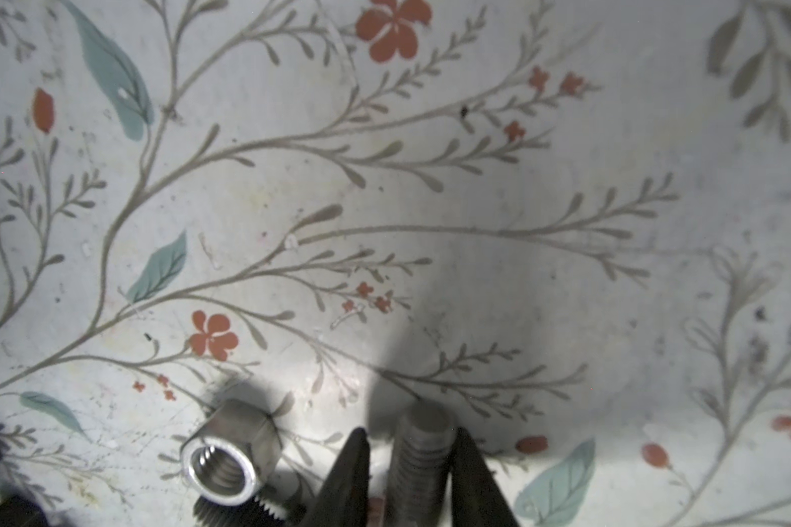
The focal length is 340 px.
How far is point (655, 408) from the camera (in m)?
0.09
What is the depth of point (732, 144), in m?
0.07
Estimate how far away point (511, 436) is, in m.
0.09
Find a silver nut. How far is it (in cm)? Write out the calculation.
Position in the image: (231, 452)
Endpoints: (203, 424), (264, 483)
Span in the image = √((264 - 203)² + (483 - 424)²) = 85 px
Actual span ≈ 2.3 cm
Depth = focal length · actual span / span in the image = 340 · 2.3 / 85 = 9.2 cm
